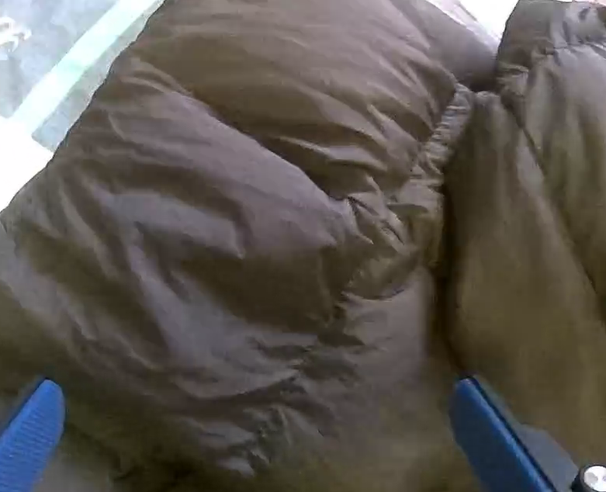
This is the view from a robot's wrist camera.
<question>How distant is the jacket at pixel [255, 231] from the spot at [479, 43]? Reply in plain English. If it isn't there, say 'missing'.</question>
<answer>About 196 millimetres apart.</answer>
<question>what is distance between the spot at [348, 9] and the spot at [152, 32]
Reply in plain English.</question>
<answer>My estimate is 84 millimetres.</answer>
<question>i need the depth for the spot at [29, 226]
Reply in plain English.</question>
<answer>162 millimetres or so.</answer>
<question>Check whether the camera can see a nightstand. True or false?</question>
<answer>false</answer>
